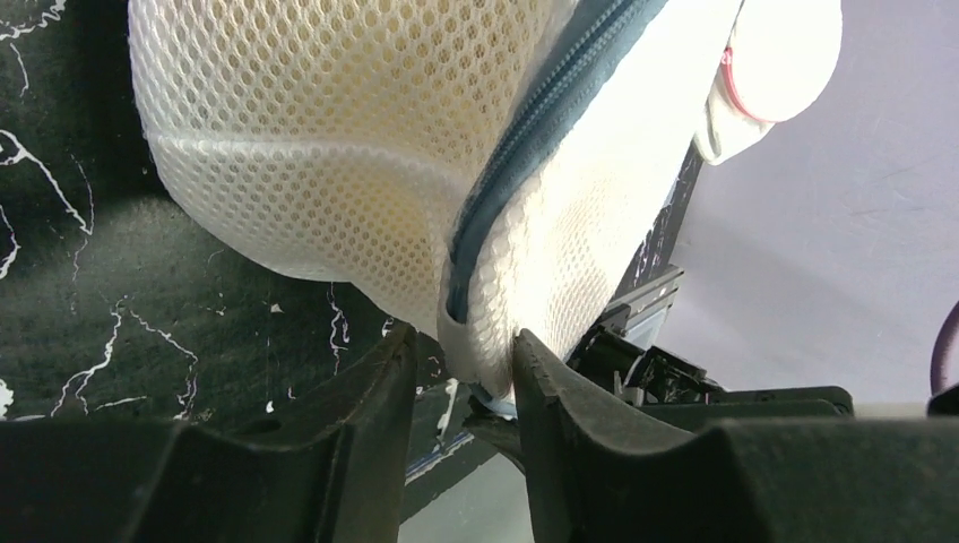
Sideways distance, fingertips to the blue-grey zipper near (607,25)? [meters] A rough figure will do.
right by 0.03 meters
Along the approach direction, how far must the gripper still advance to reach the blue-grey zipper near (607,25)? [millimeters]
approximately 11 millimeters
